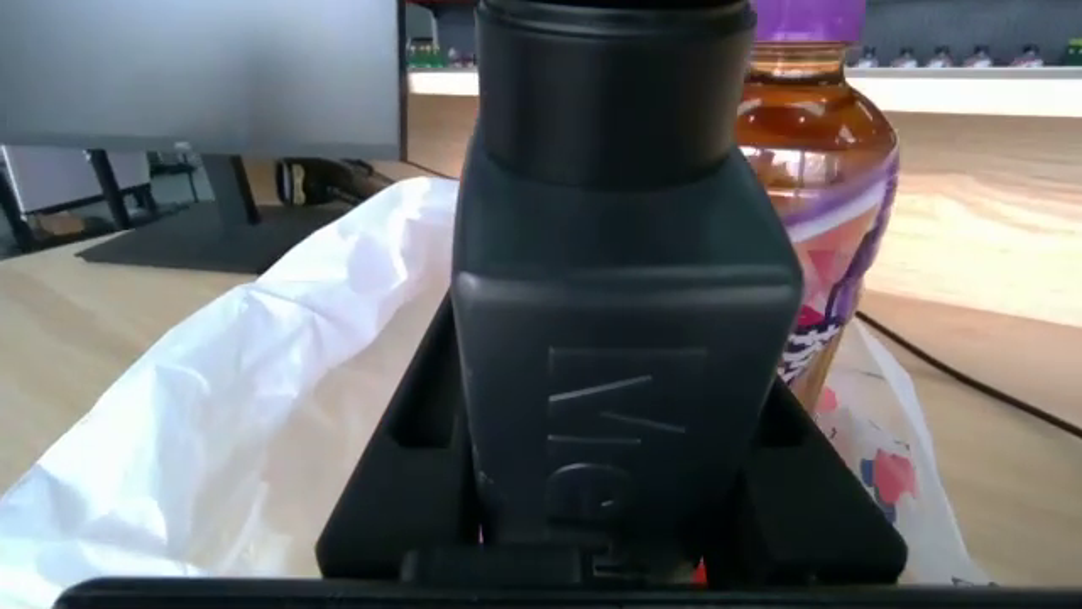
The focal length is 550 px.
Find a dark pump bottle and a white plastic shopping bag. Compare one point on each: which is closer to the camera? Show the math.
Dark pump bottle: at (626, 285), depth ≈ 5.2 cm
White plastic shopping bag: at (186, 488), depth ≈ 16.2 cm
Compare the depths: 5.2 < 16.2
Closer to the camera: dark pump bottle
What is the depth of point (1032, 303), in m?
0.417
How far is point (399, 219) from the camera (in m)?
0.244
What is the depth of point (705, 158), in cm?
6.1
